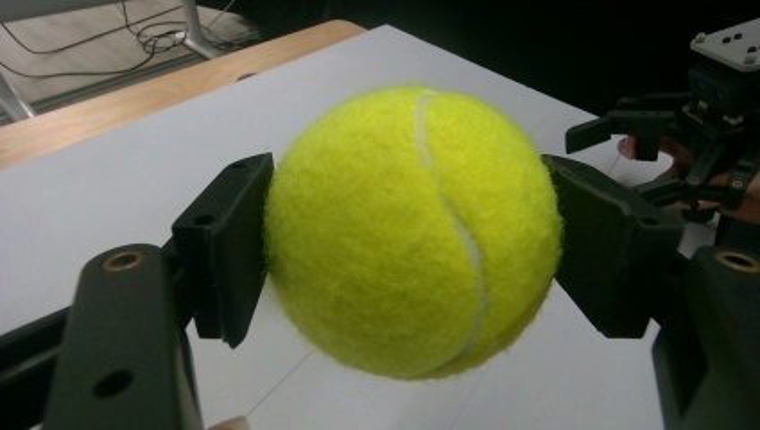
Give your best guess for how wide the yellow-green tennis ball at column 413, row 223 is. I need it in cm. Just the number.

6.8

